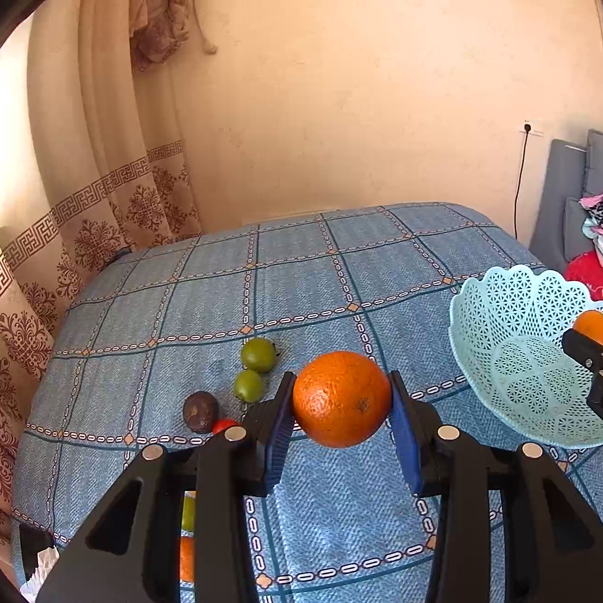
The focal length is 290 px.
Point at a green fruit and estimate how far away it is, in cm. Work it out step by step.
Pixel: (258, 352)
Edge pixels: (240, 355), (276, 355)
Span in pixels = 276 - 240 = 36 px
Actual span ≈ 3.4 cm
Depth = focal length × actual span / span in pixels = 290 × 3.4 / 36 = 27.4 cm
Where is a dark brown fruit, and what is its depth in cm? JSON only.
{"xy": [201, 407], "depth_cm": 21.5}
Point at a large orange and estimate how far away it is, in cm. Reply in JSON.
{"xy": [340, 392], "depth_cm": 9.3}
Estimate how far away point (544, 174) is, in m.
1.11
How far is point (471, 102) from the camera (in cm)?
88.9
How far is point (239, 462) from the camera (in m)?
0.07
